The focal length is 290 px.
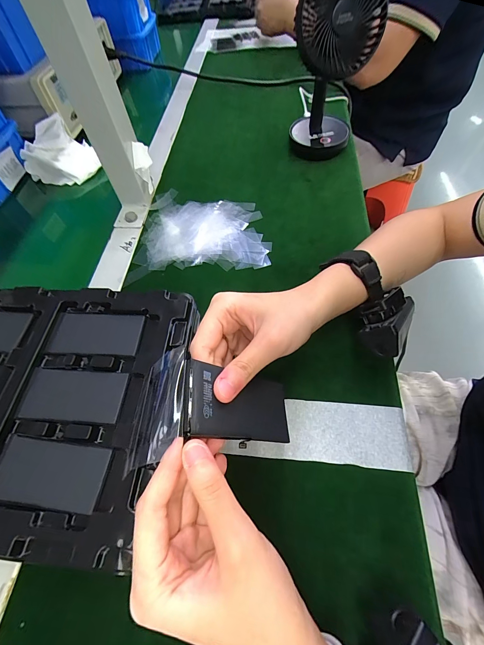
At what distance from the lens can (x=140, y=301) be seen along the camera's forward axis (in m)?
0.29

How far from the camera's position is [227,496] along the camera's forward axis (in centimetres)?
14.7

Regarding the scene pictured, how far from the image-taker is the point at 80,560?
0.634 feet

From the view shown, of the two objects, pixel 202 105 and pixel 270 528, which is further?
pixel 202 105

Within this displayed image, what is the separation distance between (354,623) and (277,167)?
519 millimetres

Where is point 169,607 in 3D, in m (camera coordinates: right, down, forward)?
(-0.033, 0.129, 0.132)

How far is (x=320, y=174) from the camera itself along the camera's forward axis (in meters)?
0.44

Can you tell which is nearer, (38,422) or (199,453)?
(199,453)

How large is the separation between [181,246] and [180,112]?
1.150 feet

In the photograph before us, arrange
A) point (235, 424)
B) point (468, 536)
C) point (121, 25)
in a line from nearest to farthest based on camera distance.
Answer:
point (235, 424) < point (468, 536) < point (121, 25)

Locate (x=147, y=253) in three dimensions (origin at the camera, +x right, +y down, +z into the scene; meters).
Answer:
(-0.122, -0.090, 0.375)

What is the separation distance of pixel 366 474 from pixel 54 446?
25.2cm

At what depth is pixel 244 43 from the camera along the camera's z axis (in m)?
0.85

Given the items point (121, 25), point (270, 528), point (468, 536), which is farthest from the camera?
point (121, 25)

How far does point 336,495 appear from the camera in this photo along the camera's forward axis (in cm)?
23.1

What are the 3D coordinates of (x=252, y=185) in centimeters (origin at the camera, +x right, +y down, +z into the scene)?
(1.5, -19.8, 42.1)

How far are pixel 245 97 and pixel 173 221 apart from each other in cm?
41.3

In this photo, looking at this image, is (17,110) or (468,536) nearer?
(468,536)

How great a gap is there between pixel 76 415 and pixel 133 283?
6.51 inches

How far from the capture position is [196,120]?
21.36 inches

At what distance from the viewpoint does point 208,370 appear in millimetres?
186

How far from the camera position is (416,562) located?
0.685 ft

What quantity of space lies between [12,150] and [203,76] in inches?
15.85
